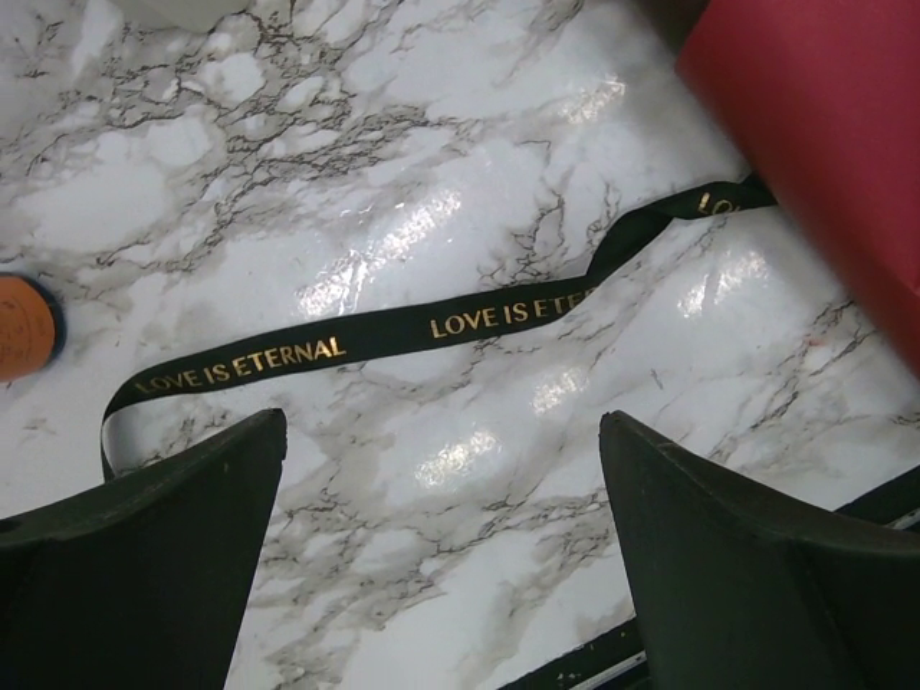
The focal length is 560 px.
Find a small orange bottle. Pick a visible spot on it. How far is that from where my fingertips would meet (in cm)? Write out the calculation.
Where the fingertips would meet: pixel (439, 423), depth ≈ 14.9 cm
Small orange bottle: pixel (33, 331), depth ≈ 27.5 cm
Forward = object depth − fingertip depth = 27.5 − 14.9 = 12.6 cm
Right of the fingertips ≈ -20.6 cm
Down from the fingertips ≈ -2.9 cm
Distance = √(forward² + right² + down²) = √(12.6² + (-20.6)² + (-2.9)²) = 24.3 cm
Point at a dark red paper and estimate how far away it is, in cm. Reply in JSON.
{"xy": [810, 82], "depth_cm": 20.7}
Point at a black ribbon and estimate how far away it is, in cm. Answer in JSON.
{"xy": [350, 338], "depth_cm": 29.4}
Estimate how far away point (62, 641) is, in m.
0.07
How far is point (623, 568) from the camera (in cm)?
31.7
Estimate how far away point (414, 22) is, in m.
0.27
